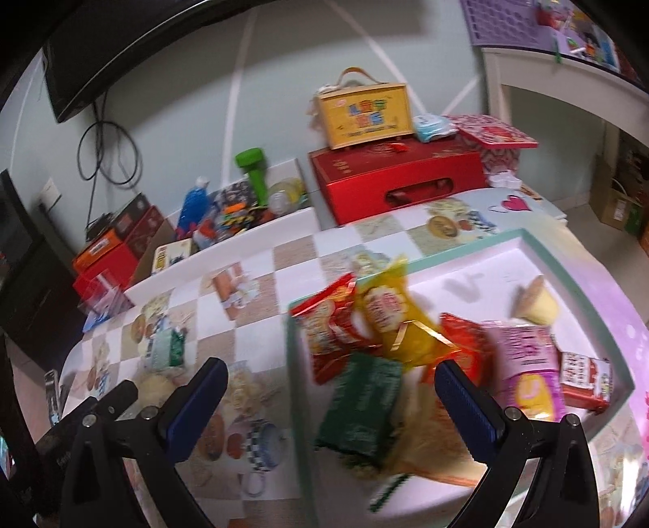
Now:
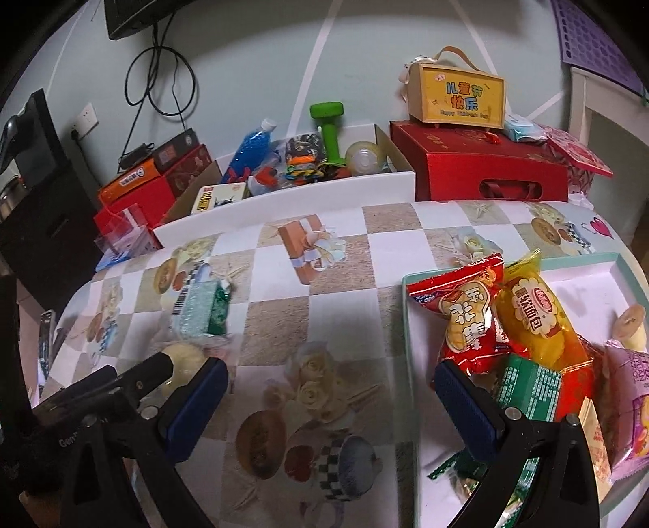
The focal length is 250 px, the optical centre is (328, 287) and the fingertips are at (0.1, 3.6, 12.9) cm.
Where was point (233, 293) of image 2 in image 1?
[186, 335]
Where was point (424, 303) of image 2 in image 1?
[300, 322]
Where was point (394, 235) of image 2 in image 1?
[294, 268]
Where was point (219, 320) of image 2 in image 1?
[178, 356]
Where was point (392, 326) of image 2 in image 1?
[290, 341]
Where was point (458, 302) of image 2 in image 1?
[310, 319]
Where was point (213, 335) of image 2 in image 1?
[173, 366]
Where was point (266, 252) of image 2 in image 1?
[205, 299]
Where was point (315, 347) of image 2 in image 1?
[239, 365]
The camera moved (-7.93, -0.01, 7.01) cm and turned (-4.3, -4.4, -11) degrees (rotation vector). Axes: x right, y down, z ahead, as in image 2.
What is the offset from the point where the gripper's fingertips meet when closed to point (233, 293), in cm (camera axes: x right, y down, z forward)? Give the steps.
In image 1: (186, 335)
Lens distortion: too large to triangulate
Depth by eye ≈ 24.2 cm
Right of the camera ≈ -9.7 cm
Down from the camera ≈ 0.6 cm
Offset = (right, down, depth) - fingertips = (-9.7, 0.6, 24.2) - (0.1, 3.6, 12.9) = (-9.8, -3.0, 11.3) cm
If I closed now, would that point be between the fingertips? no
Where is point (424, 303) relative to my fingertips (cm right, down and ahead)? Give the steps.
In image 1: (300, 322)
Lens distortion: small
With the camera's turn undone = (300, 322) rotated by (4.3, 4.4, 11) degrees = (315, 299)
Shift in x = 315 - 424 = -109 px
Pixels from centre = 315 - 328 = -13 px
Depth = (focal length × move right - pixels from centre × move ahead) / shift = (250 × (-7.93) - (-13) × 7.01) / (-109) = (-1982.5 - (-91.13)) / (-109) = -1891.37 / (-109) = 17.4 cm
Right of the camera ≈ 7.0 cm
Down from the camera ≈ 1.2 cm
Offset = (right, down, depth) - fingertips = (7.0, 1.2, 17.4) - (0.1, 3.6, 12.9) = (6.9, -2.4, 4.5) cm
If I closed now, would that point be between the fingertips? no
